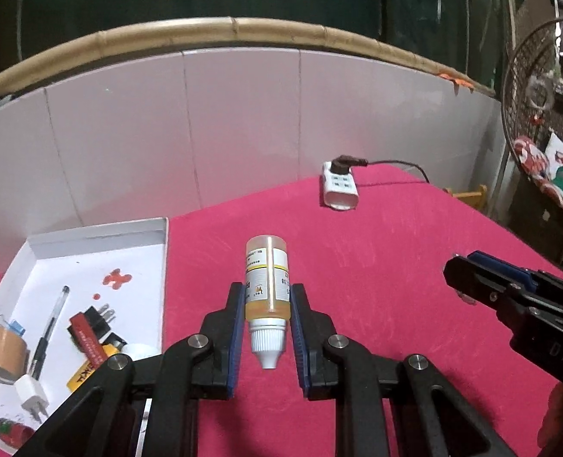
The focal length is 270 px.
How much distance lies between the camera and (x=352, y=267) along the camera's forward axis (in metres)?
0.313

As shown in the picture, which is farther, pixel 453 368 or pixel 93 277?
pixel 93 277

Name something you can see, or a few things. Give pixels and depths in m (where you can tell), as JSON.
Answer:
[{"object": "white tray", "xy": [96, 236], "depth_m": 0.304}, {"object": "tape roll", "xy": [4, 349]}, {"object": "white charger", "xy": [32, 397]}, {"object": "pen", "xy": [50, 327], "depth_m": 0.198}, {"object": "white power strip", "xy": [339, 187], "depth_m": 0.417}, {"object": "small amber dropper bottle", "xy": [266, 281], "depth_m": 0.111}]

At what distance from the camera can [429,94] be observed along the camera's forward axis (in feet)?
2.029

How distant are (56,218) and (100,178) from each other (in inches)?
3.81

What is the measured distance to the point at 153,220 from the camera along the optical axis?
0.319 metres

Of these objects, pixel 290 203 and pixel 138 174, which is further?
pixel 290 203

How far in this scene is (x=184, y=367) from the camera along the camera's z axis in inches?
2.50

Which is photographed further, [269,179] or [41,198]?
[269,179]

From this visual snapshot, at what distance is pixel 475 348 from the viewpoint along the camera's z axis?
206 mm

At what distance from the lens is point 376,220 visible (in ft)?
1.297

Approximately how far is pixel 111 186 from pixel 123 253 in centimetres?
9.8

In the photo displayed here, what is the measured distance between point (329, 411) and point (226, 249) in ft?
0.758

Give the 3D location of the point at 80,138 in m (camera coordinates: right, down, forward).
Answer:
(-0.262, -0.121, 0.260)

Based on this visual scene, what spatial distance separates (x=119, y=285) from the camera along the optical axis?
0.271 m

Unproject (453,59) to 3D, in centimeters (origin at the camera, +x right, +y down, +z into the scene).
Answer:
(78.2, -74.6, 81.4)

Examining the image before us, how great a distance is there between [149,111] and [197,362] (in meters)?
0.339

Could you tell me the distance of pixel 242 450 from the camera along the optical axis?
14.6 cm
